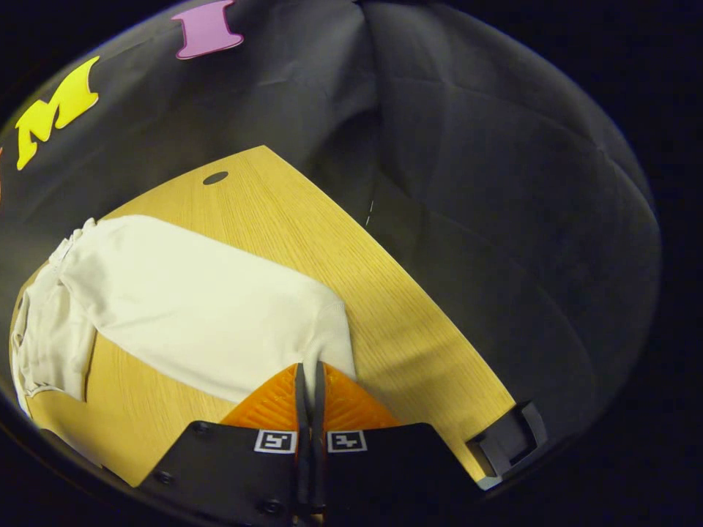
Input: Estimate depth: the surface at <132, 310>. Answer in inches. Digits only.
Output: 6.6
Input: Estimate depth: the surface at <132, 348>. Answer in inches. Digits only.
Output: 5.4
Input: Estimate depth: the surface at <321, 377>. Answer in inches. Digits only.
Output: 4.6
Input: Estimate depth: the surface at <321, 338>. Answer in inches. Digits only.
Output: 6.2
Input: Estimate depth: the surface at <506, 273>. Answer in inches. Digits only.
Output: 19.2
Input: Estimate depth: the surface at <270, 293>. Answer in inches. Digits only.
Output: 7.6
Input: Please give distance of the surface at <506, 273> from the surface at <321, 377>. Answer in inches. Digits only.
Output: 21.5
